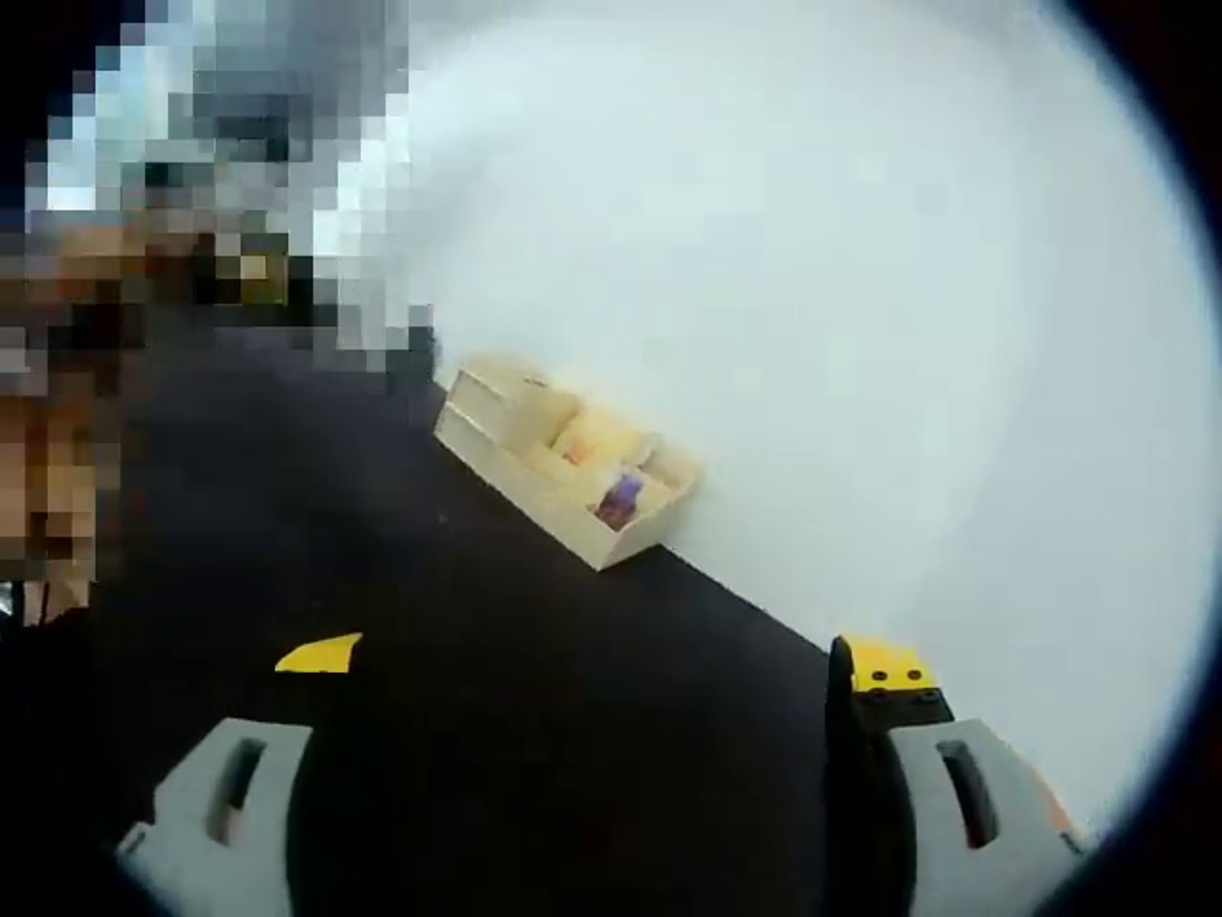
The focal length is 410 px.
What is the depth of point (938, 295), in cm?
43.5
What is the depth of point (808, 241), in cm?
53.5
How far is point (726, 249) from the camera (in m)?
0.60
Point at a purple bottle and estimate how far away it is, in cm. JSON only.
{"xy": [621, 499], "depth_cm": 47.8}
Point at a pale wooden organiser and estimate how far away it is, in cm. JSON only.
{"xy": [554, 459], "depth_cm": 57.6}
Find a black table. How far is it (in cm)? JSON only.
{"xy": [478, 631], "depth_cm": 27.2}
